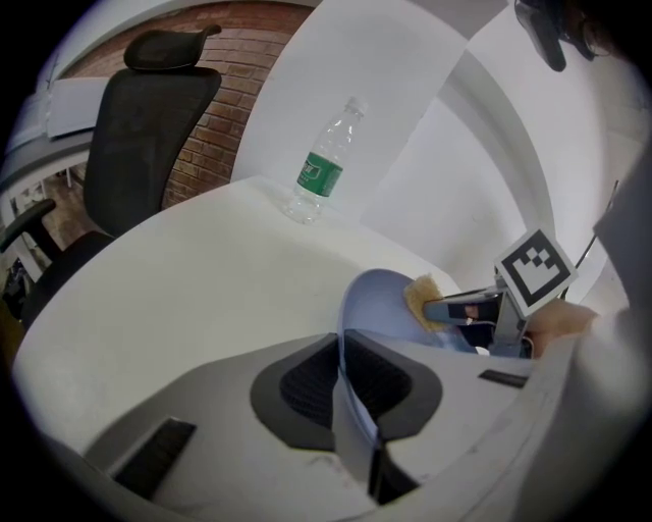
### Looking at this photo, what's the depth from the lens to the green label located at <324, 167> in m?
Approx. 0.227 m.

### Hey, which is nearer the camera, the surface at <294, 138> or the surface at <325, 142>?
The surface at <325, 142>.

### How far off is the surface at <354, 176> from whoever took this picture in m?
Approx. 0.387 m.

